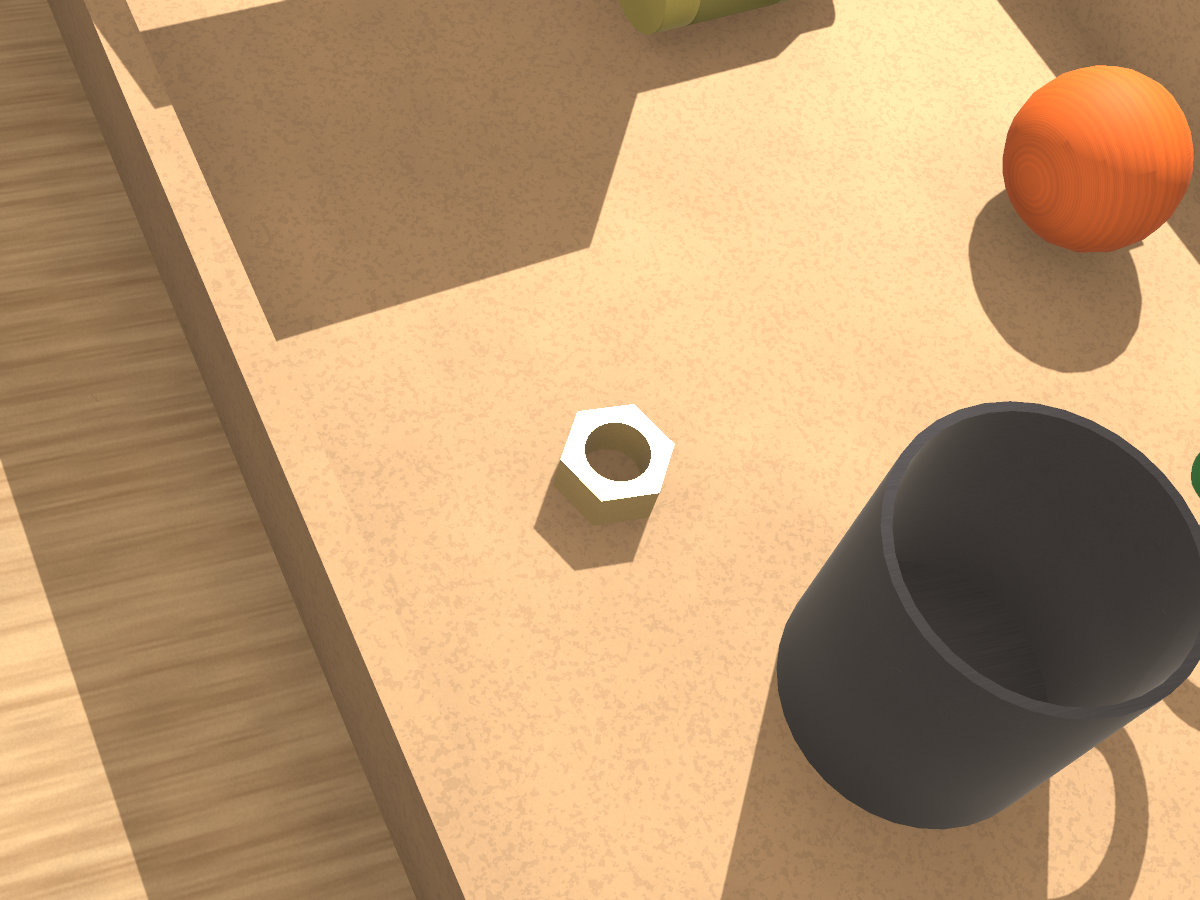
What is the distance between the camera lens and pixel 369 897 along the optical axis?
396mm

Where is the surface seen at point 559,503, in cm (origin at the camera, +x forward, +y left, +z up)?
(46.1, 1.3, -1.7)

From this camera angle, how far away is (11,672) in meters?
0.41

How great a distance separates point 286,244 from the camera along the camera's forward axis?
49.2 centimetres

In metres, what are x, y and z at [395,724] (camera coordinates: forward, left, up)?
(0.343, 0.048, -0.064)

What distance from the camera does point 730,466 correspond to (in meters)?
0.48

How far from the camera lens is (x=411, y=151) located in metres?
0.52

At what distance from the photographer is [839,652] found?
391 mm

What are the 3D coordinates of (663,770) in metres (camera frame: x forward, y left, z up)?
(0.423, -0.018, -0.093)

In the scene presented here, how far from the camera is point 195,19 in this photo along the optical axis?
0.53 meters

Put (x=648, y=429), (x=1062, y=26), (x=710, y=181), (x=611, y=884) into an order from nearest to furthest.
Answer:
1. (x=611, y=884)
2. (x=648, y=429)
3. (x=710, y=181)
4. (x=1062, y=26)

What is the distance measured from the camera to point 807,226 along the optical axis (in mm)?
533

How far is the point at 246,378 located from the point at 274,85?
18.3 cm

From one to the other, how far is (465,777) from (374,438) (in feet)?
0.49

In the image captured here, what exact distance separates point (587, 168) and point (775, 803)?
236 mm

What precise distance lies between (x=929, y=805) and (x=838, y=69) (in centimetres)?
29.8

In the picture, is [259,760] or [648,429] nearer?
[259,760]

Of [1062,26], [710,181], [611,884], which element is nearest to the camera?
[611,884]

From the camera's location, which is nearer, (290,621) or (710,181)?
(290,621)

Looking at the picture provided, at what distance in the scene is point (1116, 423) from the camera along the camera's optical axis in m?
0.51

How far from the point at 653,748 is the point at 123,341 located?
0.692ft

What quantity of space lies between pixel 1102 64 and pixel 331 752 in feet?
1.37
